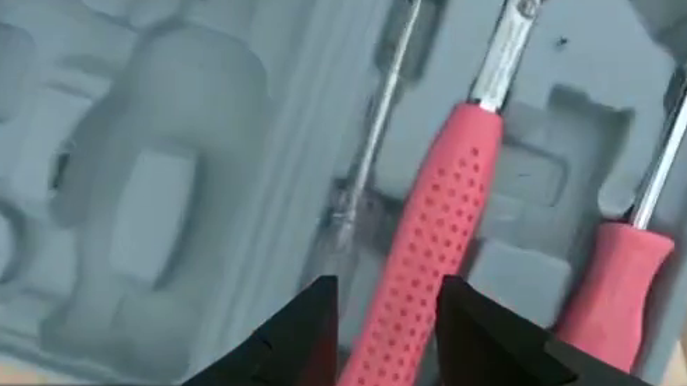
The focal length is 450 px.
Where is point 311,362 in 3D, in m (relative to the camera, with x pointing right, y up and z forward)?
(-0.005, -0.025, 0.066)

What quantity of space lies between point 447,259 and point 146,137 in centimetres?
11.3

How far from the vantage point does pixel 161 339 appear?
0.525 feet

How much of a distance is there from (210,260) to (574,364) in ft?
0.412

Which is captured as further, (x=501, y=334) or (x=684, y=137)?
(x=684, y=137)

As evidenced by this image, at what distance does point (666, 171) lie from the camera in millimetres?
150

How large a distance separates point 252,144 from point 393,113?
1.95 inches

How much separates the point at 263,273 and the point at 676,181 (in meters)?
0.142

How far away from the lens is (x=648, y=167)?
0.497 ft

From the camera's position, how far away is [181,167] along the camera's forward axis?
0.162m

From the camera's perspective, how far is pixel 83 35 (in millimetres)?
162

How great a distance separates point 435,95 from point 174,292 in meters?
0.114

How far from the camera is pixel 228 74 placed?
0.525ft

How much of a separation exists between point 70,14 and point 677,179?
0.217 metres

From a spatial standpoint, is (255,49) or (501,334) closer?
(501,334)

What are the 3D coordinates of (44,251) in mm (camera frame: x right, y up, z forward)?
(-111, -21, 164)

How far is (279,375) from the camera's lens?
0.059m

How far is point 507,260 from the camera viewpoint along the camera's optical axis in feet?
0.485

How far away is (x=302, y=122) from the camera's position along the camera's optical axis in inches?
6.09

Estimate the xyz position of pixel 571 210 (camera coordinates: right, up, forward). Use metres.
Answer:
(0.077, -0.006, 0.152)
